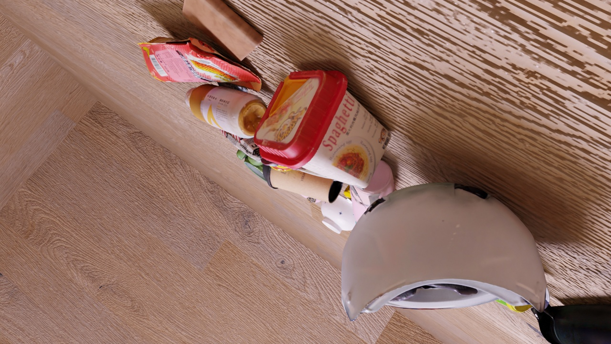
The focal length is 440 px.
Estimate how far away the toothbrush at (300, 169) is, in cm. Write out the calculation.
Edges: (261, 161), (324, 177)
Real span across the view ≈ 9.6 cm
Apparent span = √((324 − 261)² + (177 − 161)²) = 65 px
Depth = focal length × real span ÷ apparent span = 440 × 9.6 ÷ 65 = 65.0 cm
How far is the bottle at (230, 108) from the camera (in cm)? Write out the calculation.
Edges: (187, 92), (259, 121)
Real span across the view ≈ 12.8 cm
Apparent span = √((259 − 187)² + (121 − 92)²) = 78 px
Depth = focal length × real span ÷ apparent span = 440 × 12.8 ÷ 78 = 72.2 cm
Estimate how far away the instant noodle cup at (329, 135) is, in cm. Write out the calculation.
Edges: (267, 106), (386, 145)
Real span across the view ≈ 14.7 cm
Apparent span = √((386 − 267)² + (145 − 106)²) = 125 px
Depth = focal length × real span ÷ apparent span = 440 × 14.7 ÷ 125 = 51.7 cm
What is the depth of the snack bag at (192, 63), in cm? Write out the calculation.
Edges: (146, 65), (258, 77)
Real span across the view ≈ 17.2 cm
Apparent span = √((258 − 146)² + (77 − 65)²) = 113 px
Depth = focal length × real span ÷ apparent span = 440 × 17.2 ÷ 113 = 67.0 cm
